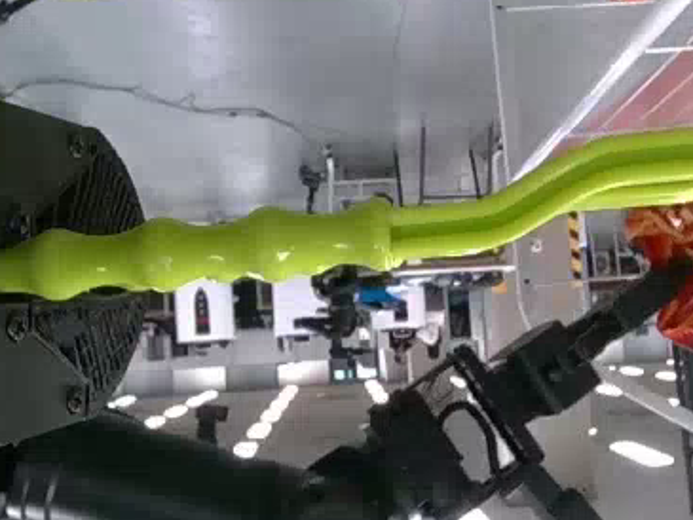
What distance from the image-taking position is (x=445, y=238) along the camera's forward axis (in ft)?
0.488

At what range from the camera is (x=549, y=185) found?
147mm

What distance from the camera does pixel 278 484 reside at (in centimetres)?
47.3

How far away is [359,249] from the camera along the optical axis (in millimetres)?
147

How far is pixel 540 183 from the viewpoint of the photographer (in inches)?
5.84

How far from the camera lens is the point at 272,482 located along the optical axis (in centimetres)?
47.5
